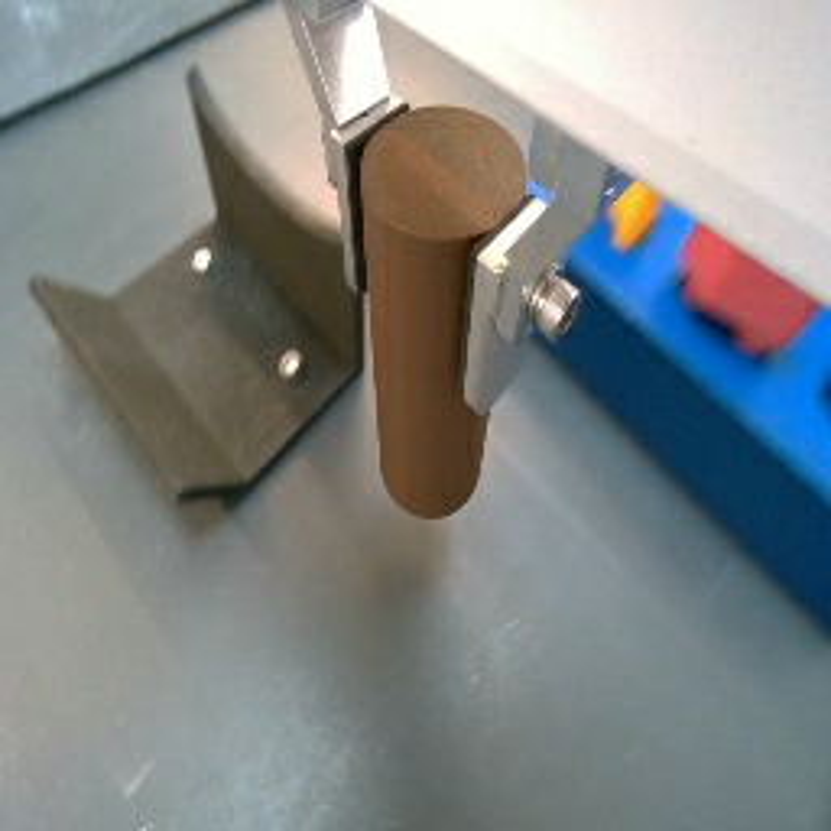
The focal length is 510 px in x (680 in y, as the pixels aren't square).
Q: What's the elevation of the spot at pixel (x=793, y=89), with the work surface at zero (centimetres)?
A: 19.1 centimeters
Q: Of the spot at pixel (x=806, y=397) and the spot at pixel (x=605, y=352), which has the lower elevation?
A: The spot at pixel (x=605, y=352)
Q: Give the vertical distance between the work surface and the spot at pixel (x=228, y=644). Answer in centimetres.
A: 0.0 centimeters
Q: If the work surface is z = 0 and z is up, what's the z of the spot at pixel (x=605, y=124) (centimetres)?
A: 17.9 centimeters
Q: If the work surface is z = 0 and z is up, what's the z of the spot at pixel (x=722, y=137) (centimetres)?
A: 18.5 centimeters
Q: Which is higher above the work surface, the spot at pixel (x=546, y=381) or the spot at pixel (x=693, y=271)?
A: The spot at pixel (x=693, y=271)
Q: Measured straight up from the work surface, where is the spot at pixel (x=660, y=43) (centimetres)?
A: 18.8 centimeters
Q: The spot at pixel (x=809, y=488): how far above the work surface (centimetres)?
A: 4.6 centimeters
